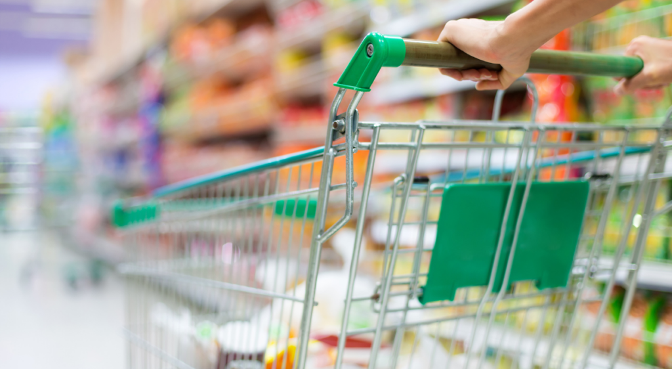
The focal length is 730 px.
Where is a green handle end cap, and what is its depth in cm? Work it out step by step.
Position in the image: (371, 60)
Edges: (340, 87), (399, 37)
Apparent size = √((399 − 340)² + (87 − 37)²) = 77 px
True size ≈ 11.2 cm
Depth = focal length × true size / apparent size = 730 × 11.2 / 77 = 106.2 cm
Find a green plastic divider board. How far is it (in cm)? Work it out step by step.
Position in the image: (483, 229)
Edges: (430, 261), (585, 209)
Apparent size = √((585 − 430)² + (261 − 209)²) = 163 px
True size ≈ 28.5 cm
Depth = focal length × true size / apparent size = 730 × 28.5 / 163 = 127.6 cm
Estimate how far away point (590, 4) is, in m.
0.980
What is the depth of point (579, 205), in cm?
134.7
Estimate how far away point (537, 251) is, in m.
1.335
